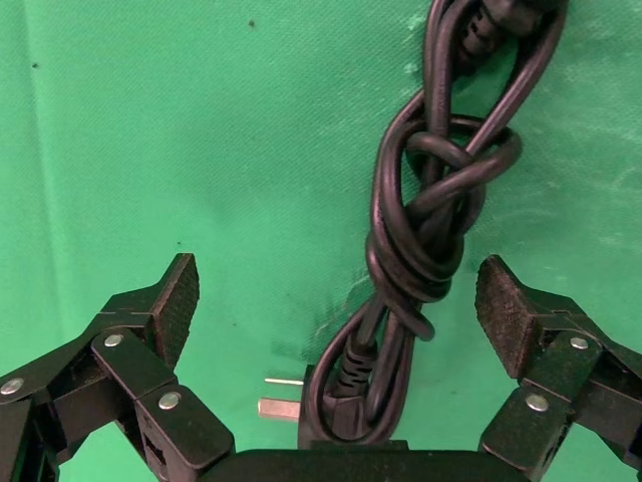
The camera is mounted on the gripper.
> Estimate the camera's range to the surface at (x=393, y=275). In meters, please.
0.15 meters.
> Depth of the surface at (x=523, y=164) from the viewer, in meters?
0.16 meters.
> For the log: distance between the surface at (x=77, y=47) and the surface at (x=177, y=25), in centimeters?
5 centimeters.
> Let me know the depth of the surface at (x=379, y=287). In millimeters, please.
152 millimeters.
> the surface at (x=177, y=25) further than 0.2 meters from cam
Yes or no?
No.
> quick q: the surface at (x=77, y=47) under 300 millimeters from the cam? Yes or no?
Yes.
